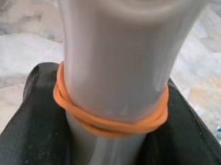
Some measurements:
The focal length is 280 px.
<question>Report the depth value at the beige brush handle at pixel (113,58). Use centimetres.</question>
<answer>Approx. 6.2 centimeters</answer>
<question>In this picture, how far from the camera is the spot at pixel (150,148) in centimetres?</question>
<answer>Approx. 7.4 centimeters</answer>
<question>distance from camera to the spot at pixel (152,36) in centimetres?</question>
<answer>Approx. 5.9 centimeters</answer>
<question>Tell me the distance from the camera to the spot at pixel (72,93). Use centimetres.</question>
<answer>Approx. 6.1 centimeters</answer>
